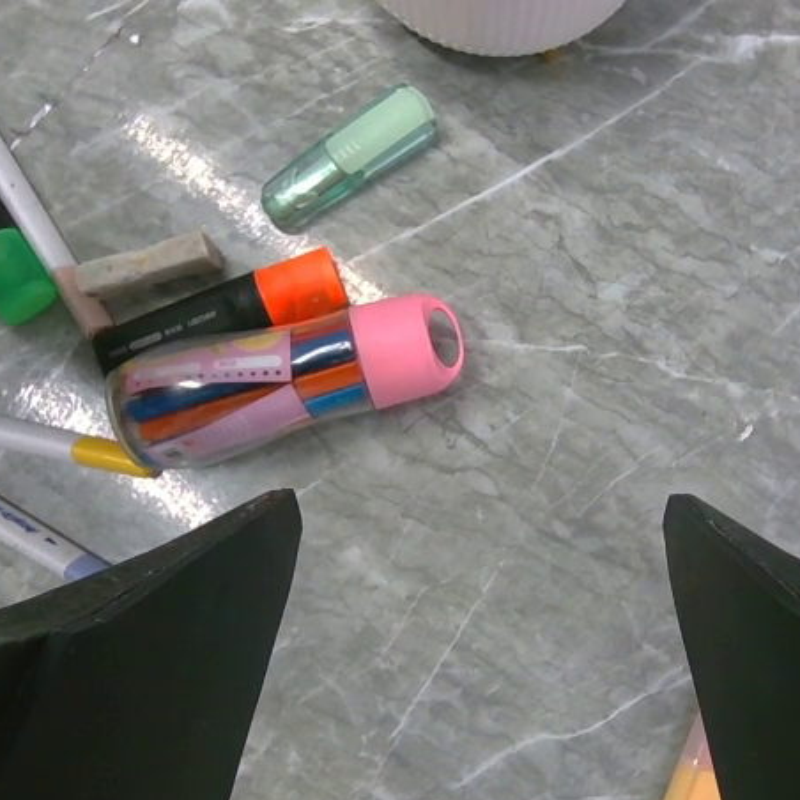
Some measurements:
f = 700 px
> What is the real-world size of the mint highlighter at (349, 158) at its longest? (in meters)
0.085 meters.
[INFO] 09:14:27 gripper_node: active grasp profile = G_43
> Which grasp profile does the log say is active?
G_43
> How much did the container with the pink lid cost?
Can't tell from the photo.
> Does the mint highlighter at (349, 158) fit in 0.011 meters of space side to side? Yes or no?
no
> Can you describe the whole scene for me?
A grey, marble-patterned surface holds several pens and markers, a worn block and a clear pink-lidded container, mostly gathered on the left. A small green see-through item lies above them, and part of a white ribbed object shows at the top. Two dark gripper fingers reach in from the lower corners, with a bare patch of surface between them.
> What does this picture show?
It shows markers, a clear container with a pink lid and other small items on a grey marbled surface, with two dark gripper fingers in the foreground.
